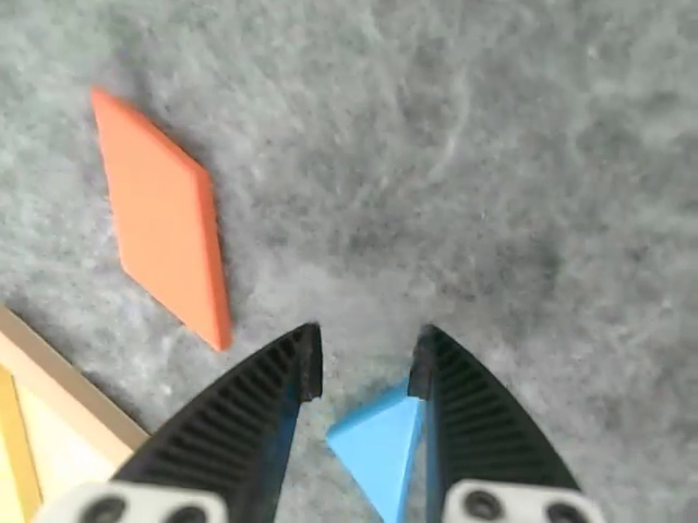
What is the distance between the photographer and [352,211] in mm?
128

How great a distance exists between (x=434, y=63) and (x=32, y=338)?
0.142m

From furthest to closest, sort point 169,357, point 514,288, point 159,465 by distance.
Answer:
point 169,357
point 514,288
point 159,465

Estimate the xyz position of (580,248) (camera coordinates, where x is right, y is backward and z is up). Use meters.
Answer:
(0.053, -0.119, 0.003)

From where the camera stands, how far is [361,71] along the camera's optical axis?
12.0cm

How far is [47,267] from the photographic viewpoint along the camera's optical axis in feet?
0.493

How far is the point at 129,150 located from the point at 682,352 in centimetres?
14.6

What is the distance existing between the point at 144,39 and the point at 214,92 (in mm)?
23

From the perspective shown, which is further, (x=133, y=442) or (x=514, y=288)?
(x=133, y=442)

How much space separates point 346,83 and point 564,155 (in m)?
0.055

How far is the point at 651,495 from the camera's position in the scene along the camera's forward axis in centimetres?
12.7

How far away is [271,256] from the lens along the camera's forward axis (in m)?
0.135

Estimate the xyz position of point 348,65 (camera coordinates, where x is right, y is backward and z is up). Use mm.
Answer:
(-3, -121, 48)

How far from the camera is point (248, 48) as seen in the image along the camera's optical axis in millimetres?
125

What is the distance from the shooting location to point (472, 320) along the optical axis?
0.128 metres

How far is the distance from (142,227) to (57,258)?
1.55 inches

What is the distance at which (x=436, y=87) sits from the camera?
11.8 cm

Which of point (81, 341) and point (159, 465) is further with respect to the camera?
point (81, 341)

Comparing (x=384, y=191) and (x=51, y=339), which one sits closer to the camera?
(x=384, y=191)

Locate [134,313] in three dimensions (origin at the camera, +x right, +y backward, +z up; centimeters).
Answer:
(-6.7, -14.6, -1.5)

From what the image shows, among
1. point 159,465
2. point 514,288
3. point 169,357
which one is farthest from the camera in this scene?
point 169,357

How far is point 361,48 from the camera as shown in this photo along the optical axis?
4.70 inches

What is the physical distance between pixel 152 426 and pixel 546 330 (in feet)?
0.395
